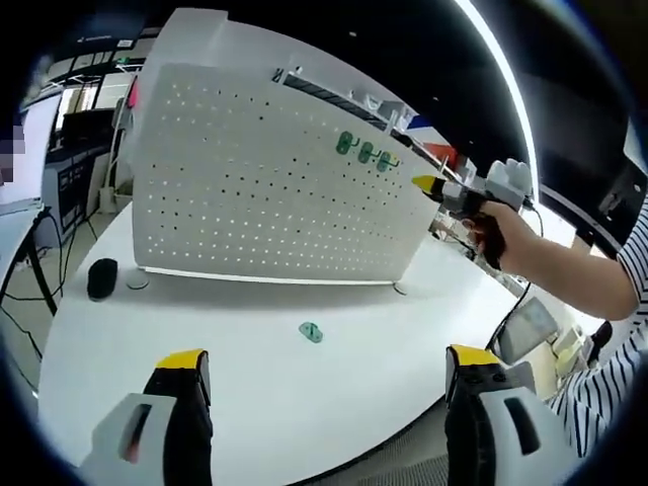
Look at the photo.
Q1. Report the depth value at the spare hook at (310, 331). Answer in a sentence.
A1. As far as I can tell, the spare hook at (310, 331) is 14 inches from the camera.

Q2. Quick sanity check: the worktop at (252, 384) more than 5 inches out from the camera? Yes or no?
A2. yes

Q3. how far away is the spot at pixel (305, 389) from the camera in this shot
Answer in a sentence.
A3. The distance between the camera and the spot at pixel (305, 389) comes out to 10 inches.

Q4. I'd like the distance from the camera to the spot at pixel (236, 271). Answer in a sentence.
A4. Along the camera's viewing axis, the spot at pixel (236, 271) is 16 inches out.

Q5. Tell me if the spot at pixel (425, 204) is farther away than the spot at pixel (451, 128). Yes or no?
A5. no

Q6. Which is farther away in this picture, the spot at pixel (398, 242) or the spot at pixel (351, 99)? Answer in a sentence.
A6. Between the spot at pixel (398, 242) and the spot at pixel (351, 99), the object deeper in the scene is the spot at pixel (351, 99).

Q7. Given 9 inches, is the spot at pixel (394, 303) nearer the camera than that? Yes or no?
A7. no

